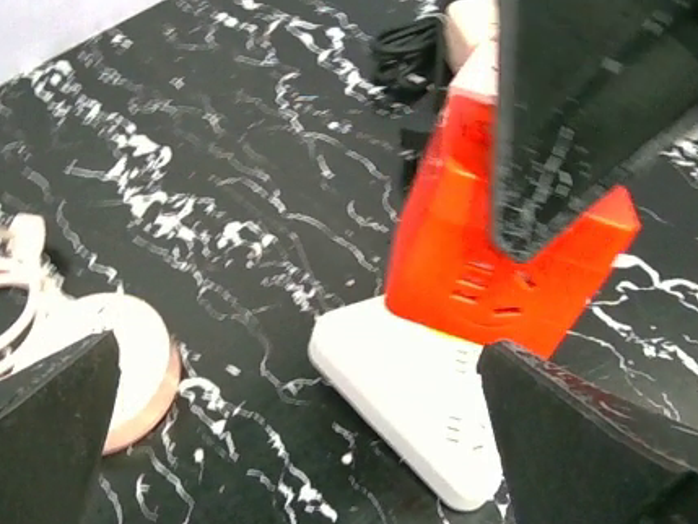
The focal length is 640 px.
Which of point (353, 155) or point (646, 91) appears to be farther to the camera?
point (353, 155)

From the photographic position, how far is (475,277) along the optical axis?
19.8cm

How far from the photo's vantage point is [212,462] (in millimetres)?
377

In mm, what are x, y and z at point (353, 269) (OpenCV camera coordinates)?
(3, 5, 457)

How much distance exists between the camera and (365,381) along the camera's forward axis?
357mm

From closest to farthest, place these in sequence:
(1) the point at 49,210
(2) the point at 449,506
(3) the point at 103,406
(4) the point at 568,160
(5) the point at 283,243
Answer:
(3) the point at 103,406, (4) the point at 568,160, (2) the point at 449,506, (5) the point at 283,243, (1) the point at 49,210

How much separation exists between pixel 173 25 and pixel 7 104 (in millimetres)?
183

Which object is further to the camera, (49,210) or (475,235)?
(49,210)

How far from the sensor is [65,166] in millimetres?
532

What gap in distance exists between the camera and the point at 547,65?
160mm

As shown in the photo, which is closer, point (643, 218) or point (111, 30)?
point (643, 218)

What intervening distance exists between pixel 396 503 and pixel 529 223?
0.236 meters

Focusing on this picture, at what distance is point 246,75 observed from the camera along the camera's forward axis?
1.938ft

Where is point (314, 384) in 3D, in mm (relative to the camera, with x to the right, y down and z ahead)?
(-22, 79, 405)

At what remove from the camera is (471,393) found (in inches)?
14.26

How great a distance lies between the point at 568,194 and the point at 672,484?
0.350 feet

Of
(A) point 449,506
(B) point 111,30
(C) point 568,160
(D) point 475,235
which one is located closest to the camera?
(C) point 568,160

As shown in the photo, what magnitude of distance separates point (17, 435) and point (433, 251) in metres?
0.131

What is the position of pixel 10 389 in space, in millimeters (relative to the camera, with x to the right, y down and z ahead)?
(-56, 21, 101)

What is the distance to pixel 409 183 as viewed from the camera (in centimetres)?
50.2

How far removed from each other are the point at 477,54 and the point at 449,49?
0.071 metres

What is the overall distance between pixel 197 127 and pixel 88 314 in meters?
0.214

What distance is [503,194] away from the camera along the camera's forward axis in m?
0.176
